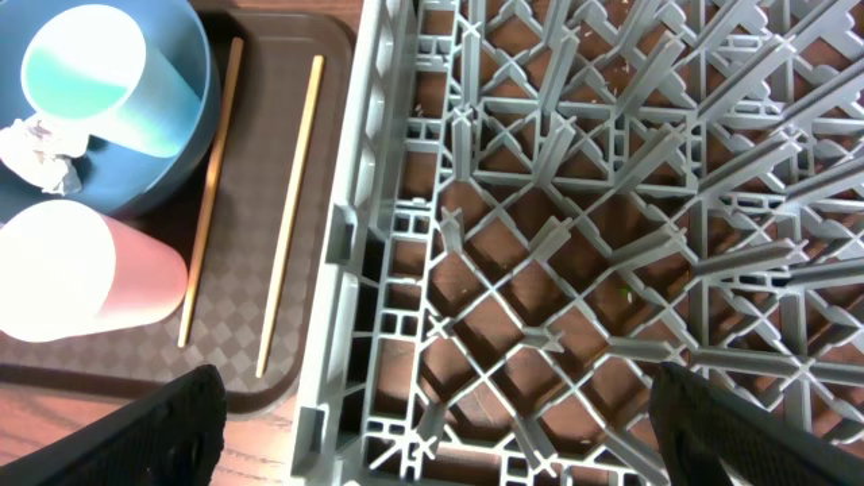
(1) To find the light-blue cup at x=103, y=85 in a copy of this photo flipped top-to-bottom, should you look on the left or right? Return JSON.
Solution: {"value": "left"}
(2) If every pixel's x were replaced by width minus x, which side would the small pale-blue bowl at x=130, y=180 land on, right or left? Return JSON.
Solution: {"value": "right"}
